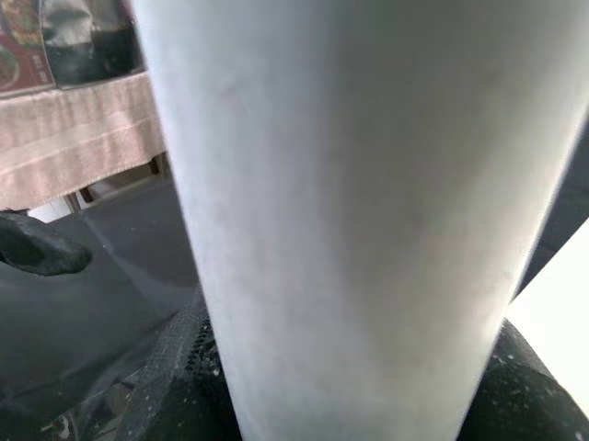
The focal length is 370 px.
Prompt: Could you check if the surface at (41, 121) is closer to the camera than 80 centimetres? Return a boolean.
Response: true

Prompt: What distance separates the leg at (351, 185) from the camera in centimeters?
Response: ~4.7 centimetres

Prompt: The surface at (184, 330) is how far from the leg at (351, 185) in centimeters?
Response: ~4.2 centimetres

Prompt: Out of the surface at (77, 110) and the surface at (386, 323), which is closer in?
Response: the surface at (386, 323)

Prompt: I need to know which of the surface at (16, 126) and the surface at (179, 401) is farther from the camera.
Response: the surface at (16, 126)

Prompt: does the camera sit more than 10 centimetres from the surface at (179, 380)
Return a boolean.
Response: false

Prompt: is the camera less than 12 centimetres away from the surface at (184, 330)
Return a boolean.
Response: true

